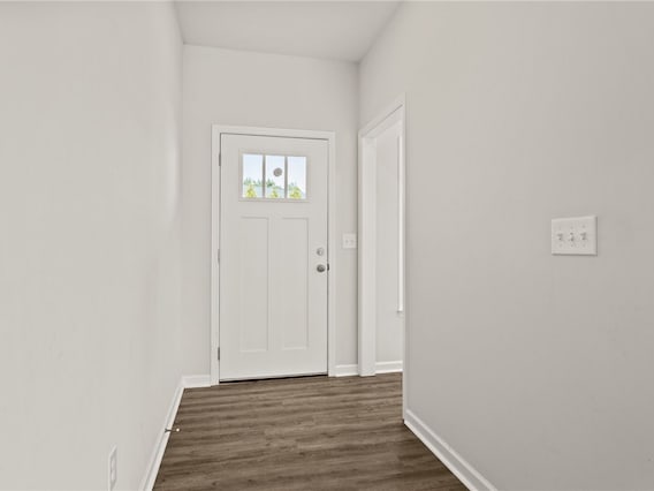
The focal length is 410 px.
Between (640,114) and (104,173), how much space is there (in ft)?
4.73

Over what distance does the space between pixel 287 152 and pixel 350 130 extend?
0.56 meters

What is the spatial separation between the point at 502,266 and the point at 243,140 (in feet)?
7.27

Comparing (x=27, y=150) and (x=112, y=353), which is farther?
(x=112, y=353)

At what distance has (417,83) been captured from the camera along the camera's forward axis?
2320 millimetres

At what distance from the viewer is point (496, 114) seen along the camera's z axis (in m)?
1.66

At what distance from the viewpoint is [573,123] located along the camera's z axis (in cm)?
129

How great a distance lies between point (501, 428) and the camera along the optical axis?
1.62 m

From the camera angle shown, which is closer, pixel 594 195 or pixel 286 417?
pixel 594 195

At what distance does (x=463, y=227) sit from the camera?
1.89 metres

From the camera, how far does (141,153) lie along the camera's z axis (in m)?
1.58

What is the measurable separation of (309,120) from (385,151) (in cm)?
69

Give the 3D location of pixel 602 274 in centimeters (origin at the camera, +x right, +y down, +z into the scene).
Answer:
(78, 8, 119)

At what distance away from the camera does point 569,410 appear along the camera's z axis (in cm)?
131

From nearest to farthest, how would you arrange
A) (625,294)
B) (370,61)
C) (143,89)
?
1. (625,294)
2. (143,89)
3. (370,61)

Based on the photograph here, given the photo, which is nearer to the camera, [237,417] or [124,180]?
[124,180]

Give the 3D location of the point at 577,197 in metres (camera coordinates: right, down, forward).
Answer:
(0.76, -0.15, 1.27)

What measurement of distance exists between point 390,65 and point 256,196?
135 centimetres

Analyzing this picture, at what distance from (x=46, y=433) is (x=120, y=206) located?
2.31ft

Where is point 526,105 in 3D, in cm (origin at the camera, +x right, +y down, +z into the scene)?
(71, -50, 149)

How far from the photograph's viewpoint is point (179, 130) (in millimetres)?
2832

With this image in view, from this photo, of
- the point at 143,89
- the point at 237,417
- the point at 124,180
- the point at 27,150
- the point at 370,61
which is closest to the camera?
the point at 27,150

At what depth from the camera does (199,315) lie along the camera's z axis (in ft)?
10.0
